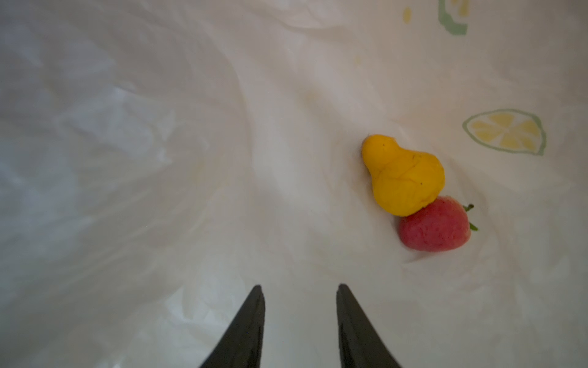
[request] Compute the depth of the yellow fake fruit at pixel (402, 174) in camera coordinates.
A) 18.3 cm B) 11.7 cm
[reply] A
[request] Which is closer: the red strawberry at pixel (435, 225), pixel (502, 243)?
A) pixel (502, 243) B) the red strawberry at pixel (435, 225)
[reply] B
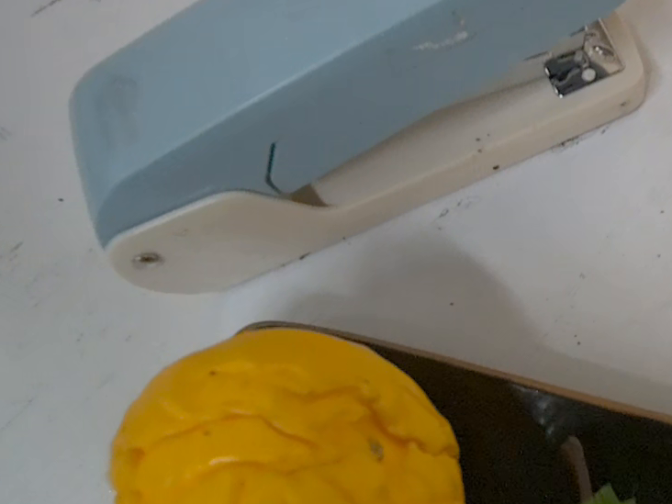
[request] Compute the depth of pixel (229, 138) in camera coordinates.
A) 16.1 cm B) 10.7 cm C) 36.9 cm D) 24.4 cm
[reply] A
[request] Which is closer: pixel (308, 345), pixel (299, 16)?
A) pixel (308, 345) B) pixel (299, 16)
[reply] A
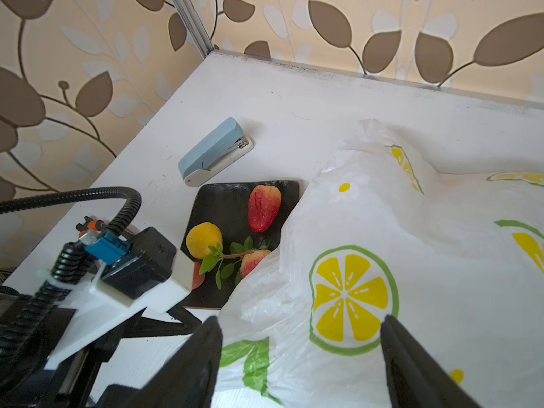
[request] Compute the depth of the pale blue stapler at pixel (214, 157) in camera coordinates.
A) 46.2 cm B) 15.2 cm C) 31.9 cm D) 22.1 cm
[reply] A
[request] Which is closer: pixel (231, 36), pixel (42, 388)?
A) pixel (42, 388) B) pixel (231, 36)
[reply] A
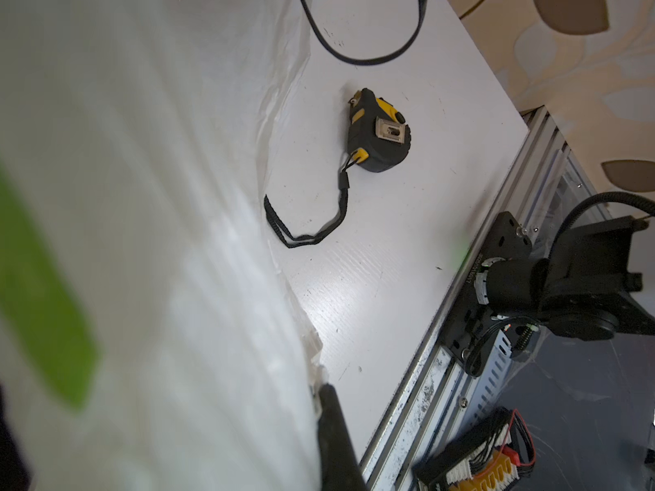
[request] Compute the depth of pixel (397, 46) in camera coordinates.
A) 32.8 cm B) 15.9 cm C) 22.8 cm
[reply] A
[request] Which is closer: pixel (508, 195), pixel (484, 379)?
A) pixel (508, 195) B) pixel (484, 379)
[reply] B
